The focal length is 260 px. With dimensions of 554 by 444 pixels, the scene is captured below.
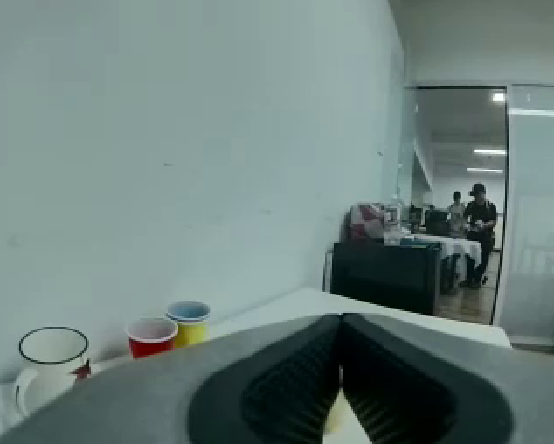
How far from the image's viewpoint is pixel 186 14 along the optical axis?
382 mm

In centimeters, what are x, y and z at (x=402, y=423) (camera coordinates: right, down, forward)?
(3.4, 6.3, 6.5)

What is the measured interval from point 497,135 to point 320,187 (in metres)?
2.338

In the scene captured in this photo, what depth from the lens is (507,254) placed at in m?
1.681

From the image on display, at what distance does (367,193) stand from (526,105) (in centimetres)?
183.5

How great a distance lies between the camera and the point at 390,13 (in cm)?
135.0

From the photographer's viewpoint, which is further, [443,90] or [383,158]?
[443,90]

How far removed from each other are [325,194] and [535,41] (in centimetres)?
254.9

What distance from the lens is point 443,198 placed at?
8.617 ft

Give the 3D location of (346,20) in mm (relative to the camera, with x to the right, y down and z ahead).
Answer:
(247, -819, 860)

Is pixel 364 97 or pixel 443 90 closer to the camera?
pixel 364 97

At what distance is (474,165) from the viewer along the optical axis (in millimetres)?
2365

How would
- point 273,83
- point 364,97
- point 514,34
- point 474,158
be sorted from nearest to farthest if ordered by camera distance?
point 273,83
point 364,97
point 514,34
point 474,158

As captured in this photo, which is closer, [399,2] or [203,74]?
[203,74]

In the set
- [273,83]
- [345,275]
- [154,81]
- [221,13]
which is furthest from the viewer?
[345,275]

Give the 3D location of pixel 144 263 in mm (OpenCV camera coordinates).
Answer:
(-217, 68, 430)

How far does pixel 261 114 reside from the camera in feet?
1.951

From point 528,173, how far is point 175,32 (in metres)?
2.531

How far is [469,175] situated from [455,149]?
34.9 cm

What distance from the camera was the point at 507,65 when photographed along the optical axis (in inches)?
58.02

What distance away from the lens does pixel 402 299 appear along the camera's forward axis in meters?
0.819

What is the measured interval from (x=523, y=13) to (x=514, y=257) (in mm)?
2324

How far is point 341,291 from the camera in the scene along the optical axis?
37.88 inches
